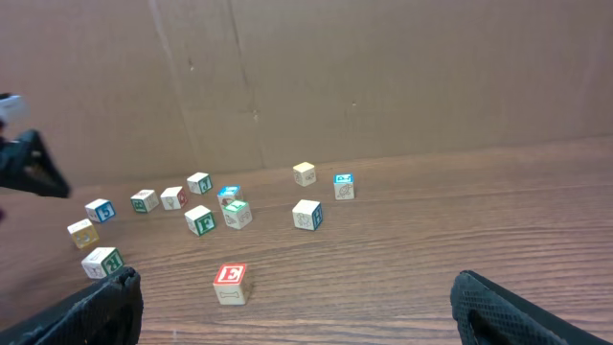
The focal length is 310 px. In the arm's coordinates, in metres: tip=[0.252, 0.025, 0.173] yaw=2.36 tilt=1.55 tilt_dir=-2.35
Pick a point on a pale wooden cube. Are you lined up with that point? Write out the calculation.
Pale wooden cube: pixel (233, 283)
Going straight down, the gripper lands: below the image
Error right in the image ≈ -0.098 m
Error up in the image ≈ 0.170 m
Image right, in the arm's axes = (cos(yaw), sin(yaw)) = (cos(2.36), sin(2.36)) = (-0.710, 0.704)
Image up, in the arm's axes = (-sin(yaw), cos(yaw)) = (-0.704, -0.710)
Move = error right * image right + error up * image up = -0.098 * (-0.710, 0.704) + 0.170 * (-0.704, -0.710) = (-0.050, -0.190) m
Target = tip + move = (0.252, 0.025) + (-0.050, -0.190) = (0.202, -0.165) m
Distance to move = sqrt((-0.050)^2 + (-0.190)^2) = 0.196 m
Lined up (within 0.02 m)? 0.196 >= 0.02, so no
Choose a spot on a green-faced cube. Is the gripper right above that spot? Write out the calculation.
Green-faced cube: pixel (198, 216)
Going straight down, the gripper lands: below the image
Error right in the image ≈ -0.181 m
Error up in the image ≈ 0.310 m
Image right, in the arm's axes = (cos(yaw), sin(yaw)) = (cos(2.36), sin(2.36)) = (-0.710, 0.704)
Image up, in the arm's axes = (-sin(yaw), cos(yaw)) = (-0.704, -0.710)
Move = error right * image right + error up * image up = -0.181 * (-0.710, 0.704) + 0.310 * (-0.704, -0.710) = (-0.090, -0.348) m
Target = tip + move = (0.252, 0.025) + (-0.090, -0.348) = (0.162, -0.323) m
Distance to move = sqrt((-0.090)^2 + (-0.348)^2) = 0.359 m
Lined up (within 0.02 m)? 0.359 >= 0.02, so no
